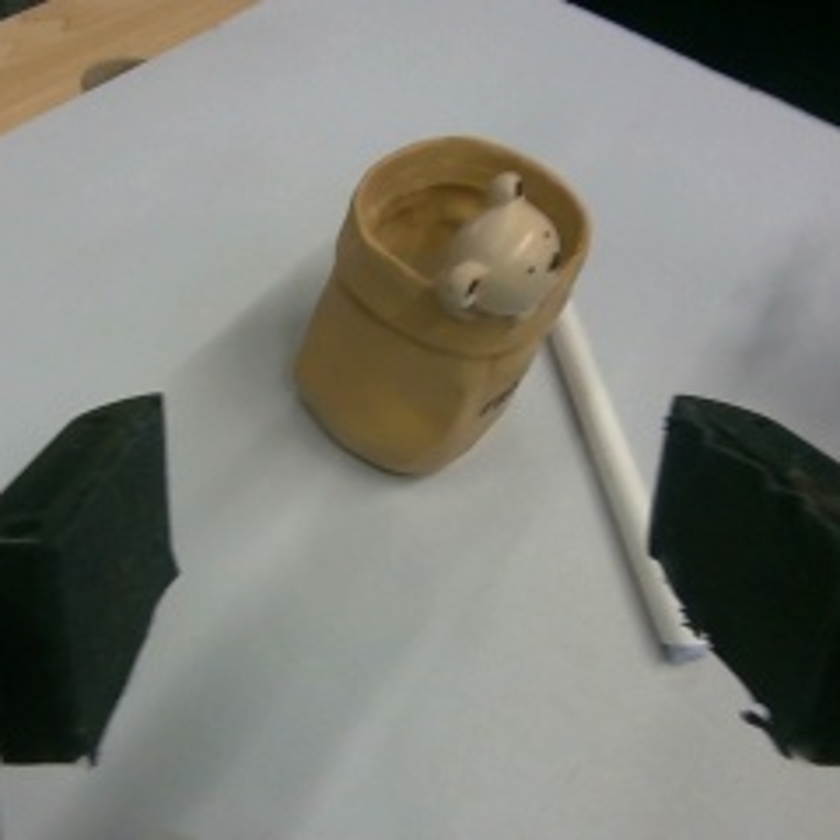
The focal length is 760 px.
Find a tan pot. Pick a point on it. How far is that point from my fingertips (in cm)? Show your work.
Where the fingertips would meet: at (411, 464), depth ≈ 11.2 cm
Tan pot: at (407, 369), depth ≈ 21.8 cm
Forward = object depth - fingertip depth = 21.8 - 11.2 = 10.6 cm
Right of the fingertips ≈ 0.9 cm
Down from the fingertips ≈ -2.1 cm
Distance = sqrt(forward^2 + right^2 + down^2) = sqrt(10.6^2 + 0.9^2 + (-2.1)^2) = 10.8 cm
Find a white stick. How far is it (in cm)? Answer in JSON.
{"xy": [617, 474], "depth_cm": 25.8}
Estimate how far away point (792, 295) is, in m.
0.347
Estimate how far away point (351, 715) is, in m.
0.206
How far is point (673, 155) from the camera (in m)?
0.398
